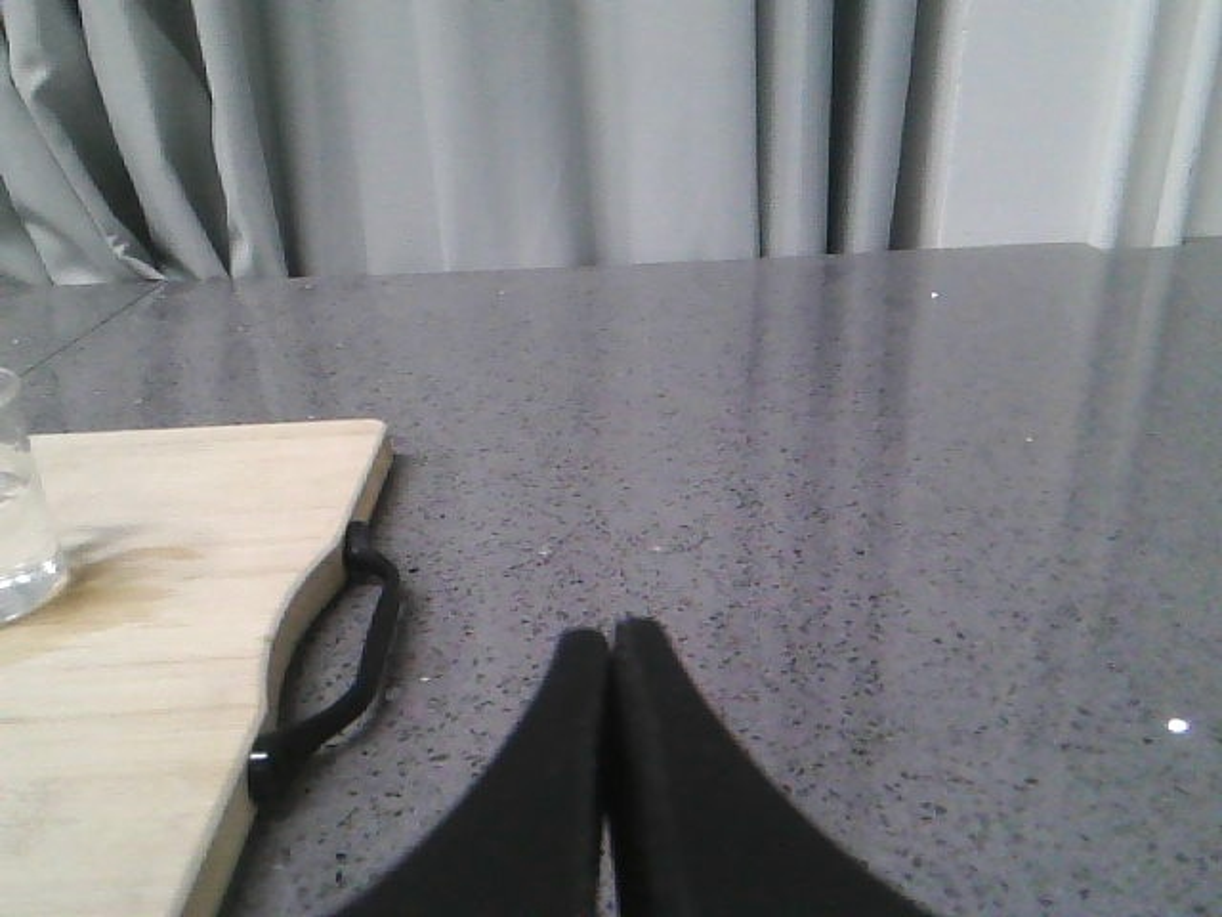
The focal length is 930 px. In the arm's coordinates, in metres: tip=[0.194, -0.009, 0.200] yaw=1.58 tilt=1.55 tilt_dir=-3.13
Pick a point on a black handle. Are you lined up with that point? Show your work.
Black handle: pixel (388, 629)
Where the gripper would land if it went straight down: below the picture
Offset right in the picture ≈ -0.070 m
Offset up in the picture ≈ 0.131 m
Picture right, in the arm's axes = (cos(yaw), sin(yaw)) = (cos(1.58), sin(1.58)) = (-0.009, 1.000)
Picture up, in the arm's axes = (-sin(yaw), cos(yaw)) = (-1.000, -0.009)
Move = offset right · picture right + offset up · picture up = -0.070 · (-0.009, 1.000) + 0.131 · (-1.000, -0.009) = (-0.130, -0.071) m
Target = tip + move = (0.194, -0.009) + (-0.130, -0.071) = (0.064, -0.080) m
Distance to move = √((-0.130)² + (-0.071)²) = 0.148 m
Lined up (within 0.02 m)? 0.148 ≥ 0.02, so no
